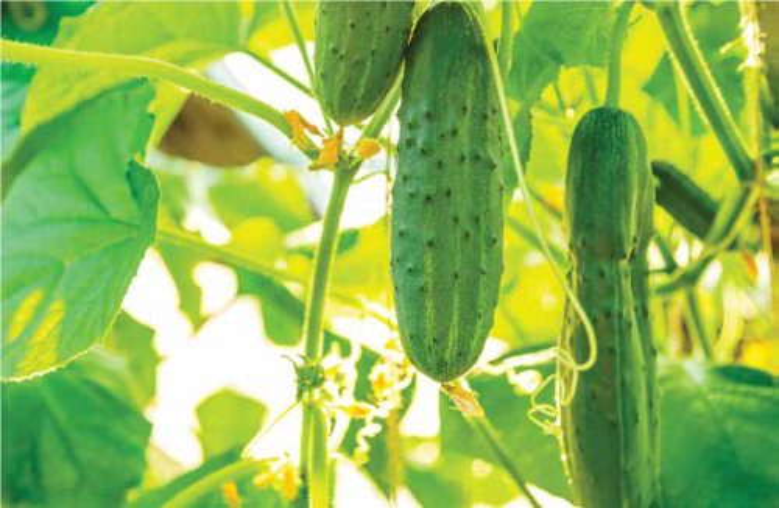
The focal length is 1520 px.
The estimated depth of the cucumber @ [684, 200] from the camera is 22in.
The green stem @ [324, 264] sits 21in from the camera.
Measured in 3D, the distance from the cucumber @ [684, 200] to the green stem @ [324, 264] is 6in.
